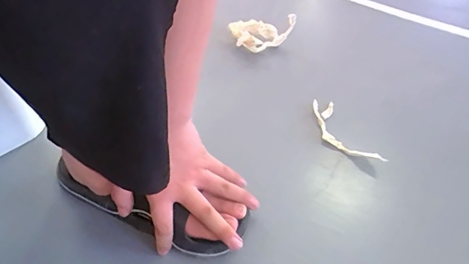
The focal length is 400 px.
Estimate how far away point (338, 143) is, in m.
0.591
